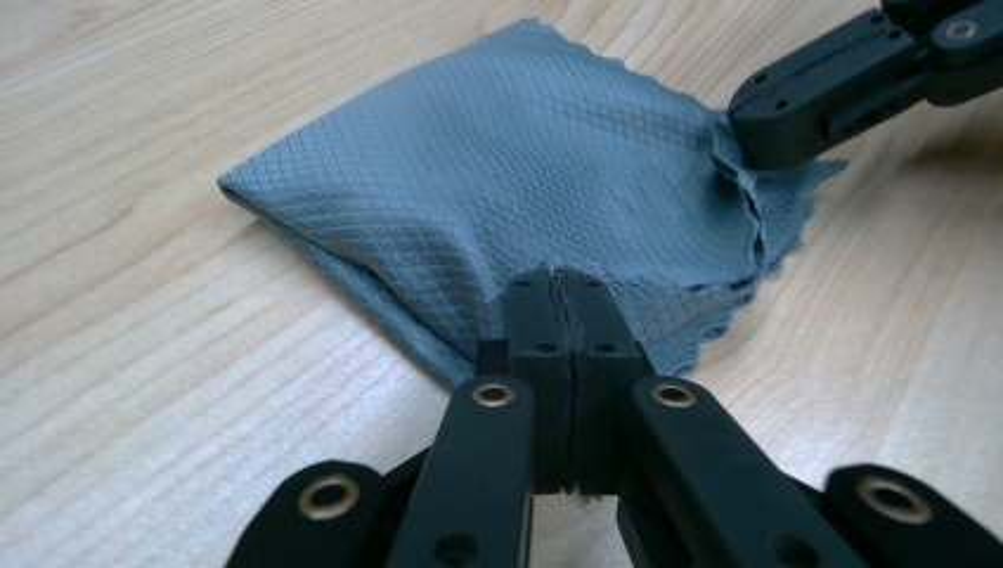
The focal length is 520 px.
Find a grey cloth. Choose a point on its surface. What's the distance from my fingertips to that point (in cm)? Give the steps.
Where the fingertips would meet: at (545, 318), depth ≈ 11.4 cm
Grey cloth: at (521, 159), depth ≈ 12.9 cm
Forward = object depth − fingertip depth = 12.9 − 11.4 = 1.5 cm
Right of the fingertips ≈ -0.5 cm
Down from the fingertips ≈ -3.9 cm
Straight-line distance = √(forward² + right² + down²) = √(1.5² + (-0.5)² + (-3.9)²) = 4.2 cm
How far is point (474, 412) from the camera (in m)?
0.067
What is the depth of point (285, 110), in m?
0.160
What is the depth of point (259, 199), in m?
0.110
